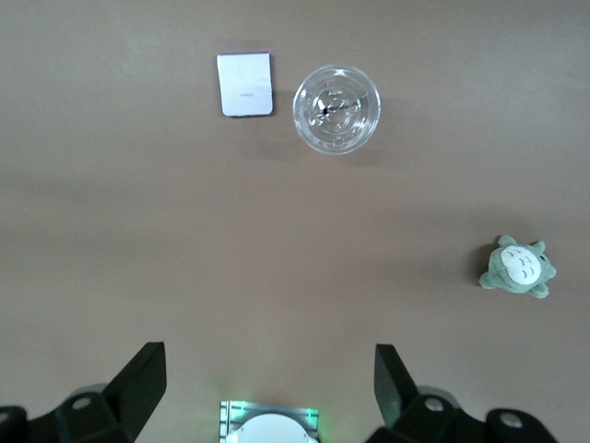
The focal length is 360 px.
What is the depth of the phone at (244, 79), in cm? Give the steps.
Physical size: about 8.8 cm
Edge pixels: (243, 53), (247, 116)
Size in the image = sqrt((247 - 243)^2 + (116 - 53)^2) = 63 px
Depth = focal length * physical size / size in the image = 360 * 8.8 / 63 = 50.3 cm
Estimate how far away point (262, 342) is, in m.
0.67
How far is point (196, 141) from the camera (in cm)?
56.0
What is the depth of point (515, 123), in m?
0.54
